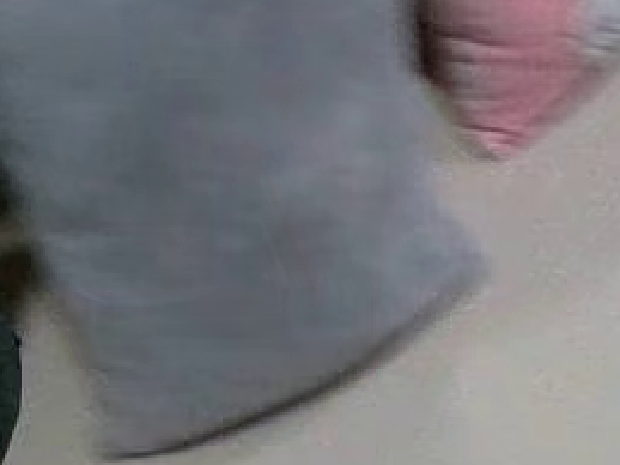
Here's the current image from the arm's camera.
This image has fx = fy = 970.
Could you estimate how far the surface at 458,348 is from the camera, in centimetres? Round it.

roughly 65 centimetres

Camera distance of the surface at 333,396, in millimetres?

roughly 643 millimetres

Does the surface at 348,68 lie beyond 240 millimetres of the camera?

yes

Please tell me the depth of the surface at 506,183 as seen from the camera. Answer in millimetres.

roughly 710 millimetres

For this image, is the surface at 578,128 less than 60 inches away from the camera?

yes

